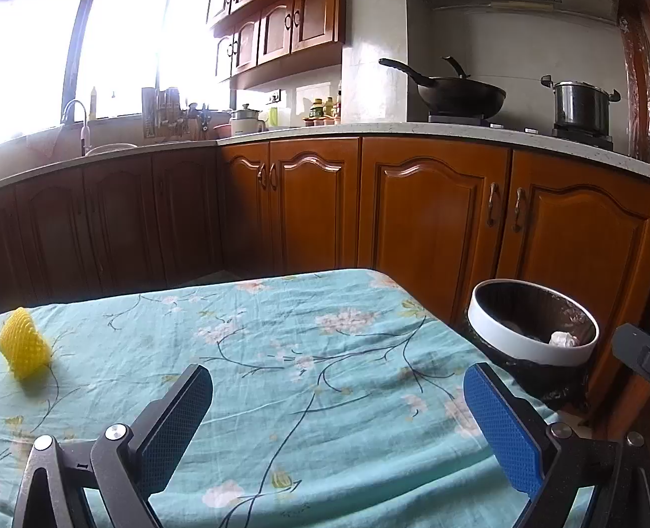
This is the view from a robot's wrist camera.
[request] Please determine whether the spot at <117, 237> is closer to the camera than the spot at <256, 88>.
[reply] yes
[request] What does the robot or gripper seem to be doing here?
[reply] Possibly tidying up in a kitchen
[request] Measure how far the wok at <453, 91> and the teal floral cloth at <284, 336> are from each other. (Unit: m)
[reply] 0.91
[request] Has the teal floral cloth at <284, 336> got more than 0.18 m of space between it and the camera?
[reply] yes
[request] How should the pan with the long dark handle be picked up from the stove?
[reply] Grip it firmly by the long handle and keep it level, in case it is hot or has something in it.
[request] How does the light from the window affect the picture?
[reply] The window is so bright that it is washed out to white, while the cabinets below it look dark.
[request] What's the distance to the wok at <453, 91> from the camera position? (Unit: m)
[reply] 0.81
